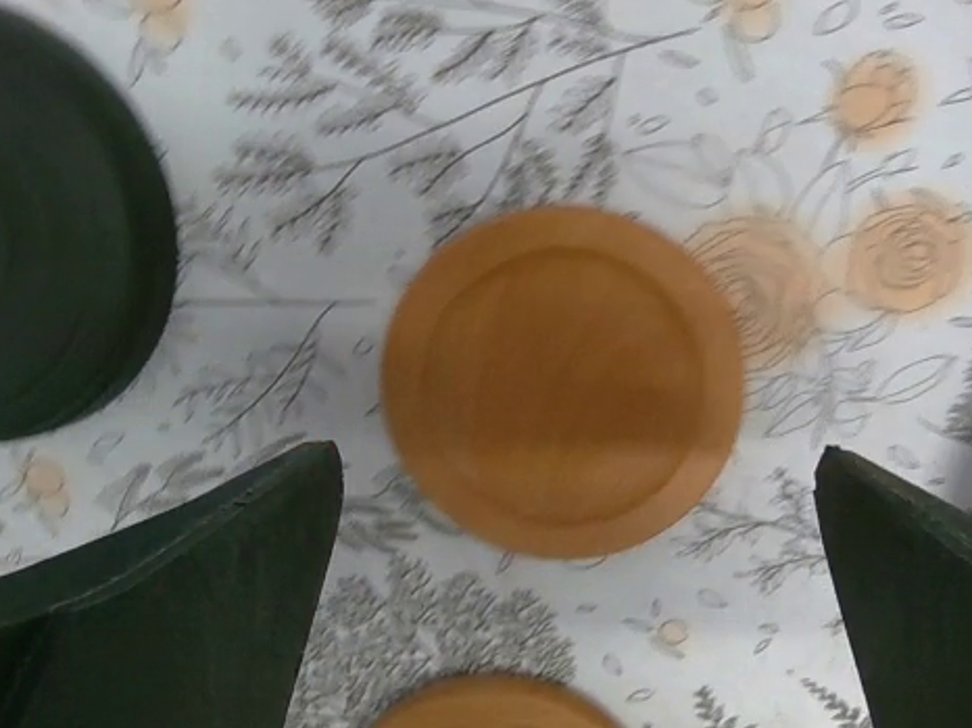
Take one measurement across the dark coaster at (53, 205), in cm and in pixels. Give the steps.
Physical size ≈ 9.4 cm
Edges: (56, 38), (56, 426)
Apparent size = 426 − 38 = 388 px
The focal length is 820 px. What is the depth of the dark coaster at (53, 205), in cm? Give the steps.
Distance from the camera = focal length × physical size / apparent size = 820 × 9.4 / 388 = 19.9 cm
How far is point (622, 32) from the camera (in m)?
0.190
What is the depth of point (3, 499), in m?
0.221
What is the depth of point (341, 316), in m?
0.207
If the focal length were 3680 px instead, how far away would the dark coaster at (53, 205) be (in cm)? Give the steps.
Distance from the camera = focal length × physical size / apparent size = 3680 × 9.4 / 388 = 89.2 cm
